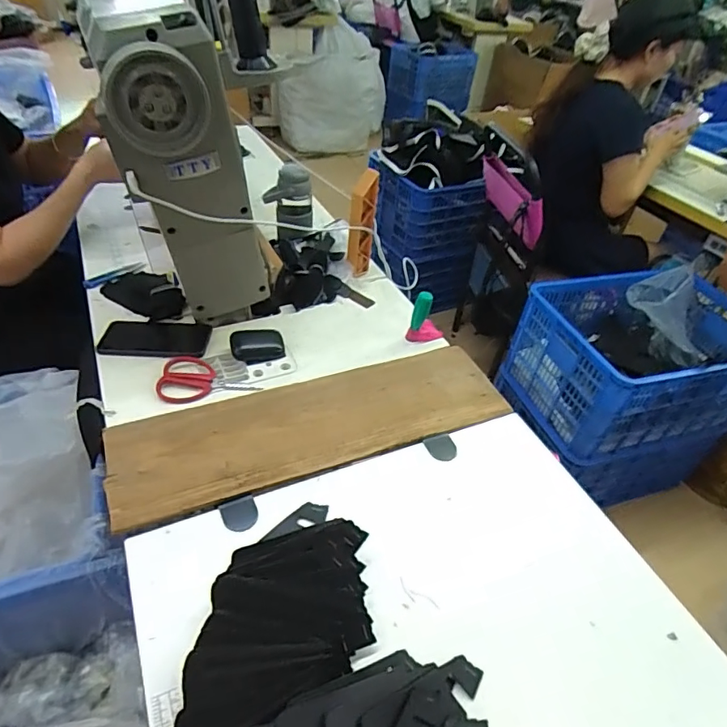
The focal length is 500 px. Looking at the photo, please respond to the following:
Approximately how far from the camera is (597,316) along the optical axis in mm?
1769

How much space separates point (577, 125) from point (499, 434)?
1.354 m

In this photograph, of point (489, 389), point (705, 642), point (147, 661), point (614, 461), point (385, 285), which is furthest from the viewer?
point (614, 461)

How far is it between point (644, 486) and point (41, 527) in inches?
70.81

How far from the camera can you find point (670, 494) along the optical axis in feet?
6.572

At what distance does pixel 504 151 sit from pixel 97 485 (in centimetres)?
203.0

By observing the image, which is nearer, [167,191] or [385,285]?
[167,191]

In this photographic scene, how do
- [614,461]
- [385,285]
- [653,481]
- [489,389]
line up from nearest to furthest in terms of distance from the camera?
[489,389] → [385,285] → [614,461] → [653,481]

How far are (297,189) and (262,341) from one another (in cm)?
38.4

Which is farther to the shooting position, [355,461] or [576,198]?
[576,198]

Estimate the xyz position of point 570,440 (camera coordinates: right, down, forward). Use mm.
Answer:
(600, 224, 1461)

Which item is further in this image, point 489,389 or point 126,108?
point 489,389

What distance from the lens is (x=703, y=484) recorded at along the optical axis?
1.834m

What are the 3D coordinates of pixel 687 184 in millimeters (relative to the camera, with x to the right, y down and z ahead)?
(1193, -660, 1855)

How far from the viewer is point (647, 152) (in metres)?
1.704

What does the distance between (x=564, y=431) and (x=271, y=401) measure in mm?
1051

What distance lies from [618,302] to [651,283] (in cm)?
11.2

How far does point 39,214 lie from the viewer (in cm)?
99.5

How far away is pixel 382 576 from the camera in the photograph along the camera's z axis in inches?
22.35

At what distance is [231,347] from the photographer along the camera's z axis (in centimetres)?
83.7

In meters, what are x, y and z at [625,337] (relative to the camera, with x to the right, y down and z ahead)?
(0.919, -0.089, 1.768)

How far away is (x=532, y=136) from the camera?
1729mm

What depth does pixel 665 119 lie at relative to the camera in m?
1.754
